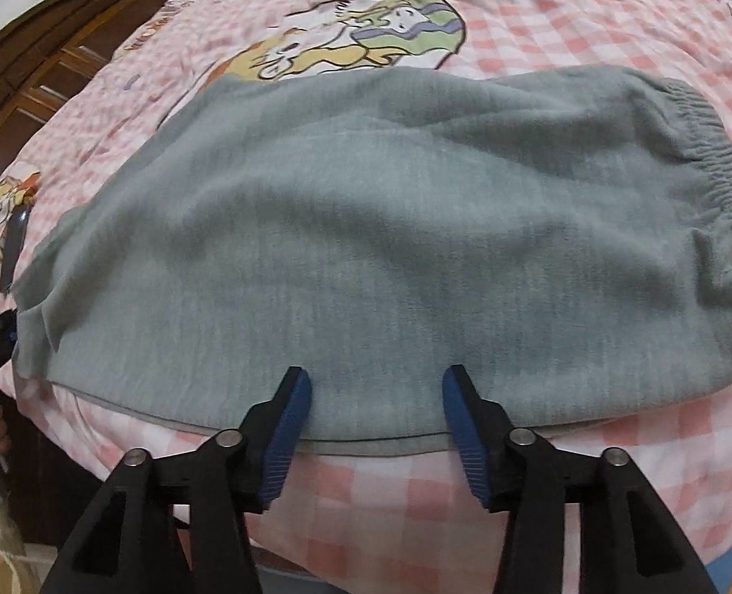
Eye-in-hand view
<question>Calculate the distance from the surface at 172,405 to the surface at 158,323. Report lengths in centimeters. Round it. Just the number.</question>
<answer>4</answer>
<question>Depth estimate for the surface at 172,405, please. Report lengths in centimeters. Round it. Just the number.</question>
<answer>13</answer>
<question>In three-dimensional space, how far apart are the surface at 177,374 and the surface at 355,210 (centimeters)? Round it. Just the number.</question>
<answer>11</answer>
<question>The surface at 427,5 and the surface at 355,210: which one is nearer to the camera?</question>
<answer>surface at 355,210</answer>
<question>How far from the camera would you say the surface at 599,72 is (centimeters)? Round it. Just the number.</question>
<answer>9</answer>
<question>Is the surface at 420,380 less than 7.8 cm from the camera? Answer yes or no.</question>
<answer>no</answer>
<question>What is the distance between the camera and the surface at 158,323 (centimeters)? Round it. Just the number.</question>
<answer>15</answer>
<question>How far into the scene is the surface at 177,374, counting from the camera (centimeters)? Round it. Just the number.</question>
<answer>14</answer>
